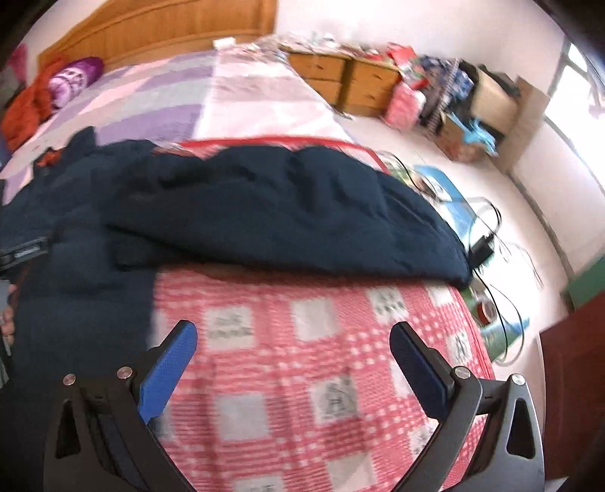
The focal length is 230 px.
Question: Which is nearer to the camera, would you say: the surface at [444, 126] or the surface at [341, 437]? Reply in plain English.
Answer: Pretty sure it's the surface at [341, 437].

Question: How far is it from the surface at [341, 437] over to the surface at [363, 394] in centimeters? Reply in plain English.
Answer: I get 4.4 cm.

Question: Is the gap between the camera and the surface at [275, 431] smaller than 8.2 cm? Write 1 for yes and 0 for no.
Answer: 0

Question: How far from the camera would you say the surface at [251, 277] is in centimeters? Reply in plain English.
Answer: The depth is 22.1 cm.

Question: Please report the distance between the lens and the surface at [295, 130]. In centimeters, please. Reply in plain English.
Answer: About 41.9 cm.

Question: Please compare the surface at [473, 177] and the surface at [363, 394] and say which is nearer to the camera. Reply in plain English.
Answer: The surface at [363, 394] is closer to the camera.

